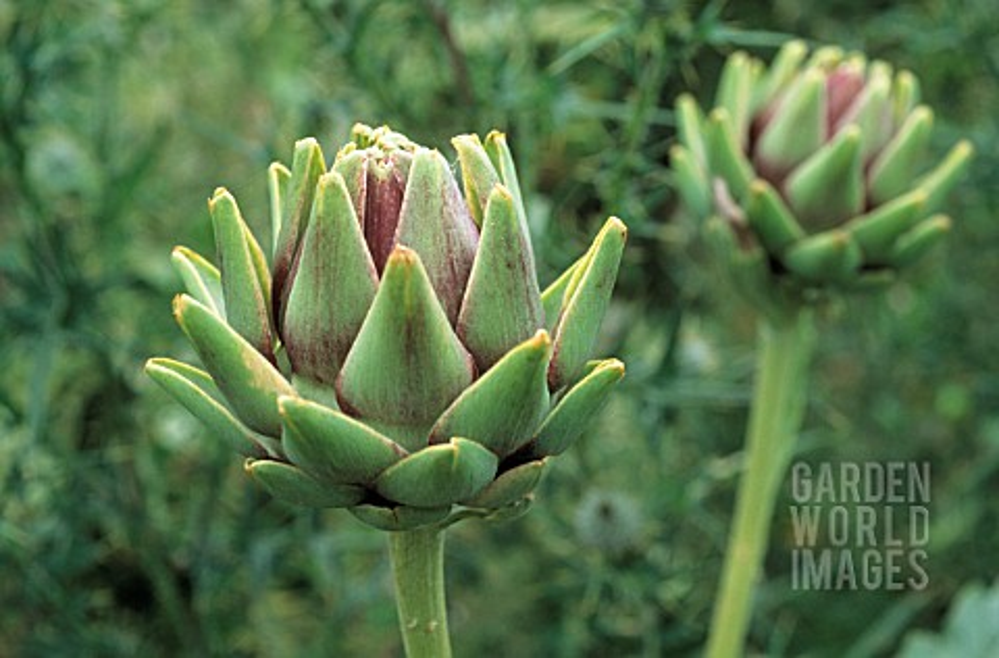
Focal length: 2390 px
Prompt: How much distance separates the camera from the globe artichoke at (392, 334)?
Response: Around 496 mm.

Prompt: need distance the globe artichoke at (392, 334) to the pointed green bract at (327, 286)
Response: Roughly 19 mm.

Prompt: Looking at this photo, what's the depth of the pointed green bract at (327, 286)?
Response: 503 mm from the camera.

